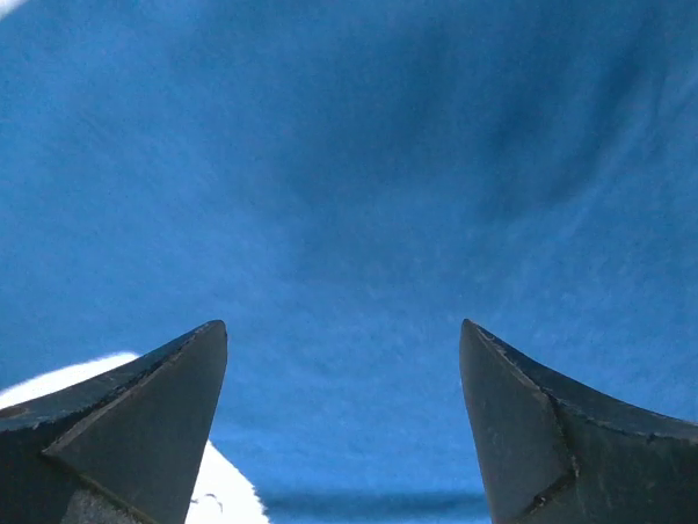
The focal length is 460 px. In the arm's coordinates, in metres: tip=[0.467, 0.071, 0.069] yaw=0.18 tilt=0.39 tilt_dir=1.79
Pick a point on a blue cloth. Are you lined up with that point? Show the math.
Blue cloth: pixel (336, 179)
Spot straight below the gripper: (347, 265)
Gap right in the image: about -0.003 m
Gap up in the image: about 0.037 m
Image right, in the arm's axes = (cos(yaw), sin(yaw)) = (cos(0.18), sin(0.18)) = (0.984, 0.179)
Image up, in the arm's axes = (-sin(yaw), cos(yaw)) = (-0.179, 0.984)
Move = gap right * image right + gap up * image up = -0.003 * (0.984, 0.179) + 0.037 * (-0.179, 0.984) = (-0.010, 0.036) m
New position = tip + move = (0.467, 0.071) + (-0.010, 0.036) = (0.457, 0.107) m
Distance to move = sqrt((-0.010)^2 + 0.036^2) = 0.037 m
Lined up (within 0.02 m)? 0.037 >= 0.02, so no
